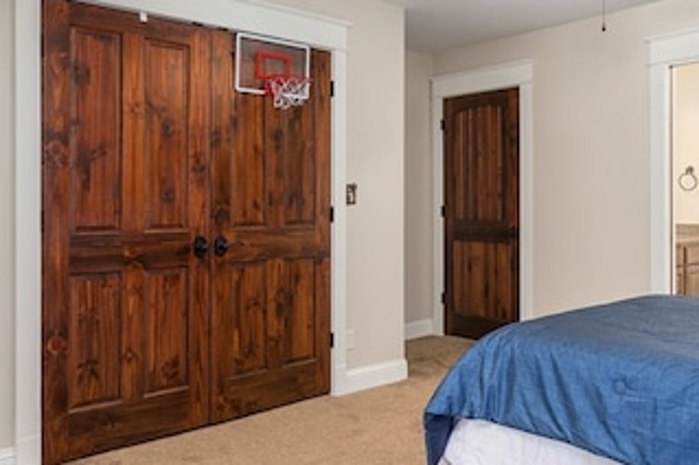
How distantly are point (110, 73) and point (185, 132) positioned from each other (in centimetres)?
44

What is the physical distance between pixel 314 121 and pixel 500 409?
229 centimetres

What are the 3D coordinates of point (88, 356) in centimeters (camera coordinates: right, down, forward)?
(-119, 57, 318)

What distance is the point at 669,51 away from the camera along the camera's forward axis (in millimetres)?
3922

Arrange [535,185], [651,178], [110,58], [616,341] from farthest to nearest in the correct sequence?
[535,185]
[651,178]
[110,58]
[616,341]

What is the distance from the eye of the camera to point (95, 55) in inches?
124

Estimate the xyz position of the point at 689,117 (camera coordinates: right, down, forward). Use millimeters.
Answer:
(2885, -977, 5227)

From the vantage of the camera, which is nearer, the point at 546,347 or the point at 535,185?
the point at 546,347

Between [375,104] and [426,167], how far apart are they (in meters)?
1.55

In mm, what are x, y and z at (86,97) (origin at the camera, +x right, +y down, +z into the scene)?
(-1197, -630, 3114)

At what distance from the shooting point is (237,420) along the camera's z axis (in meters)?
3.67

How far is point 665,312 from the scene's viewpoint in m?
2.60

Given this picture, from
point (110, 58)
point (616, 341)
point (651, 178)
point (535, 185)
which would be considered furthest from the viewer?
point (535, 185)

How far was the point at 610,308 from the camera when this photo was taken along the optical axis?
2696mm

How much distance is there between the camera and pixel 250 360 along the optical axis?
3741mm

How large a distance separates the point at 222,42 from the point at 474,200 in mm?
2598

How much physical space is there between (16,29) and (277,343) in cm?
204

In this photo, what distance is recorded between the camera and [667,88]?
3971 millimetres

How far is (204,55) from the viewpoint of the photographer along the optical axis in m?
3.47

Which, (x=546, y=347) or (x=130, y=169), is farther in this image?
(x=130, y=169)

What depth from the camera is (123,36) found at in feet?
10.5

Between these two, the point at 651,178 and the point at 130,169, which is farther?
the point at 651,178

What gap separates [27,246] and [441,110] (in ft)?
11.7
